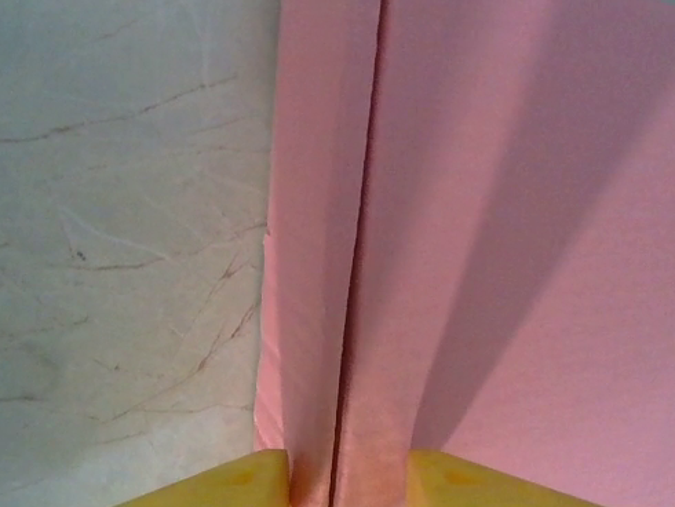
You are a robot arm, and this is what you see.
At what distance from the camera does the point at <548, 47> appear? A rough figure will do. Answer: 8 cm
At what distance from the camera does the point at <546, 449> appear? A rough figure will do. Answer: 11 cm
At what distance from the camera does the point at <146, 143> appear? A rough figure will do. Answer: 9 cm
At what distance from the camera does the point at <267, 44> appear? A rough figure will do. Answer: 9 cm
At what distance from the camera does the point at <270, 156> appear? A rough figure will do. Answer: 10 cm
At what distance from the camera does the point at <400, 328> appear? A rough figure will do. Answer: 8 cm
